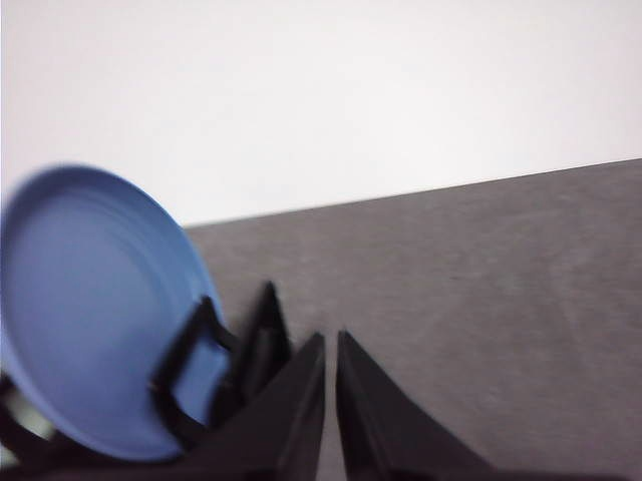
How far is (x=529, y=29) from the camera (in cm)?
62.3

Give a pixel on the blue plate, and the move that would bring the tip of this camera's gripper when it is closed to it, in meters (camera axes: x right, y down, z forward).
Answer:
(90,301), offset (-0.163, 0.013, 0.186)

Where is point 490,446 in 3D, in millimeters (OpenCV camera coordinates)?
(98, 127, 278)

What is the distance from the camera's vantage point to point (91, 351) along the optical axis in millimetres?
296

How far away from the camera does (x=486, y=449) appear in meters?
0.276

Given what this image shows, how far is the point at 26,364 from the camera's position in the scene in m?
0.246

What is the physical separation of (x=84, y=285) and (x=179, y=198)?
1.555 feet

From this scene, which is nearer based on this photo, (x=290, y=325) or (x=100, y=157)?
(x=290, y=325)

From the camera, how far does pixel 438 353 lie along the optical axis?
0.364 metres

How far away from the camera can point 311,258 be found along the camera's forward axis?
0.574 meters

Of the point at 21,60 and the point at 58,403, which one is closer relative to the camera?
the point at 58,403

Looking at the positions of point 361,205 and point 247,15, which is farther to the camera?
point 361,205

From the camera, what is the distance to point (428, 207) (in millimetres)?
660

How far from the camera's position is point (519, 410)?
0.299 metres

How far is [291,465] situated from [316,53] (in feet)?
2.147

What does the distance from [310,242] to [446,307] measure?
251 mm

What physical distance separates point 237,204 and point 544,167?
0.493 m

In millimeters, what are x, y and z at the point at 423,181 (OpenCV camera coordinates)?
(152, -92, 726)
